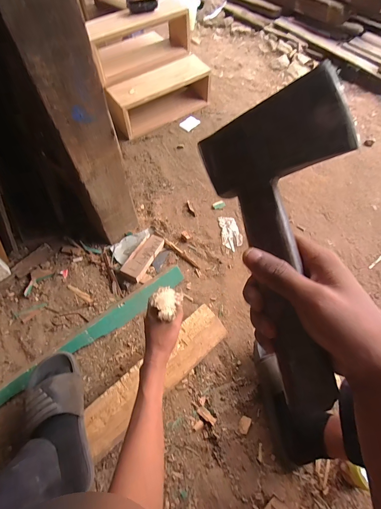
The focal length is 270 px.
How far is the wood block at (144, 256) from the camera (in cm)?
81.2
